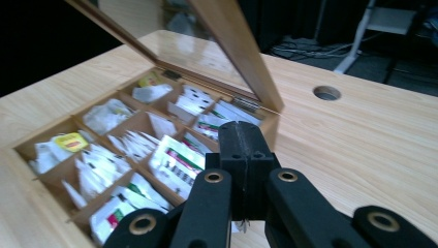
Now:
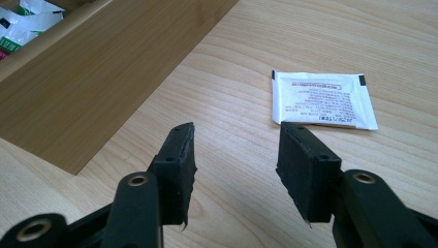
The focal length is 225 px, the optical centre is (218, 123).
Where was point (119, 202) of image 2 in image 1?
on the gripper
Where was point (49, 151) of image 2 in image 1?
out of view
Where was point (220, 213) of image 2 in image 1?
out of view
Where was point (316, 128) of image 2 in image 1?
out of view
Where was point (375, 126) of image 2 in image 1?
out of view
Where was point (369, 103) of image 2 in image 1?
out of view
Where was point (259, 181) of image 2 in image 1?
out of view
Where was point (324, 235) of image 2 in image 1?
out of view
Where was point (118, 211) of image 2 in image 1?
on the gripper
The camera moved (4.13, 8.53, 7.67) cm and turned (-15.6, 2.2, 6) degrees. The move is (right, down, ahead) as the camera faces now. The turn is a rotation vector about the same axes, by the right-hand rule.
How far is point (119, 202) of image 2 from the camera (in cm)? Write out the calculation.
Same point in image 1: it moves with the camera, so can't triangulate
Estimated depth ≈ 5.8 cm
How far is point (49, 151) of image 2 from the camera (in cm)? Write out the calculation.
Same point in image 1: out of view, so can't triangulate
Estimated depth ≈ 12.7 cm
